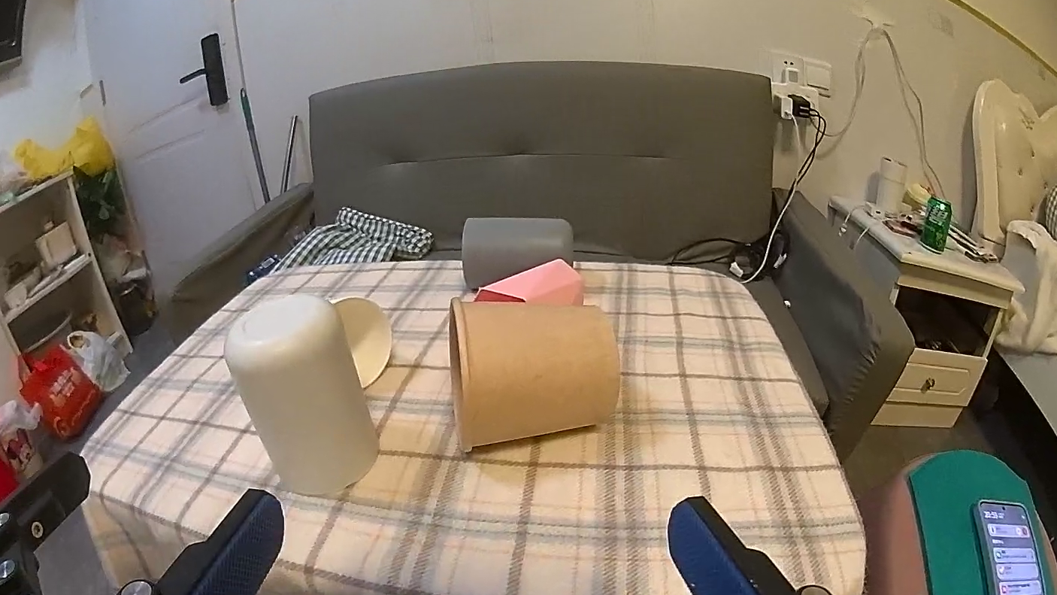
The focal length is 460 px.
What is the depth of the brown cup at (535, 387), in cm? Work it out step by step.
True size ≈ 7.2 cm
Edge pixels: (532, 304), (538, 435)
Size in pixels = √((538 − 532)² + (435 − 304)²) = 131 px
Distance from the camera = focal length × true size / size in pixels = 460 × 7.2 / 131 = 25.3 cm
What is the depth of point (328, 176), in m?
1.110
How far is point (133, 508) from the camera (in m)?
0.245
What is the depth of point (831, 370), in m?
0.575
